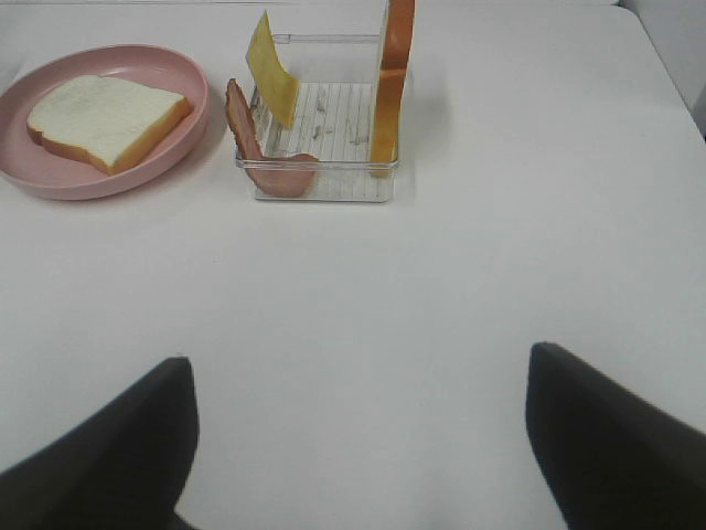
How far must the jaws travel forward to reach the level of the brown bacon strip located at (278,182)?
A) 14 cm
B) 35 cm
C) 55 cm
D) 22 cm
B) 35 cm

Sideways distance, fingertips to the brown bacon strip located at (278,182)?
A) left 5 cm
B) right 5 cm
A) left 5 cm

